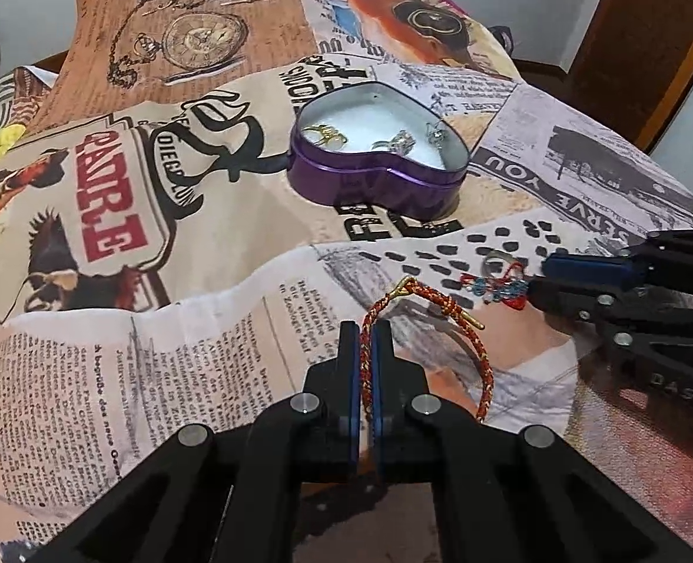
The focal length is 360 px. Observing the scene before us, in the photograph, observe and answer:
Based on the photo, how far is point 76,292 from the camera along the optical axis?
145 mm

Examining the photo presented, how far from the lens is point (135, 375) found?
0.438 feet

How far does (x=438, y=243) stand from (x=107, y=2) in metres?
0.642

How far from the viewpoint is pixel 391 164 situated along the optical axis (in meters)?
0.175

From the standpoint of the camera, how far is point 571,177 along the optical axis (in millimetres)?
233

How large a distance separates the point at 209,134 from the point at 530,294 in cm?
24.5

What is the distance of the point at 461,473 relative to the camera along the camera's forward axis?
59 millimetres

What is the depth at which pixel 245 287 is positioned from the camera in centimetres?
16.2

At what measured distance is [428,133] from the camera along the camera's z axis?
206mm

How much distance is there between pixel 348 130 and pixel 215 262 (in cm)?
10.5

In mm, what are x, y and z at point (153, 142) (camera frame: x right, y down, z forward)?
(-137, -93, 213)

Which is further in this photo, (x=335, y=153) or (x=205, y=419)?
(x=335, y=153)

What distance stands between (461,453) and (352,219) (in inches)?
5.50

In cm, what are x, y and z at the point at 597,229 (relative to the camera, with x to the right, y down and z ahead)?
(17.0, -3.1, 20.2)

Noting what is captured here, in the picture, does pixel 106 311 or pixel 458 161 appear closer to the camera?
pixel 106 311

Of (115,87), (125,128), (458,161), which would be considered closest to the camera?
(458,161)

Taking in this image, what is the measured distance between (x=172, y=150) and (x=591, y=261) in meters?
0.271

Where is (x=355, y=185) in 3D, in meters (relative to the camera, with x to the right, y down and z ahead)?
(0.005, -0.050, 0.182)

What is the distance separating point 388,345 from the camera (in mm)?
105

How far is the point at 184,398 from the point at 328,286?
0.079m

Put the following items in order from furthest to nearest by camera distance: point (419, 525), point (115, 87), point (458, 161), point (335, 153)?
point (115, 87)
point (458, 161)
point (335, 153)
point (419, 525)

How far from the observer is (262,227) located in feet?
0.582
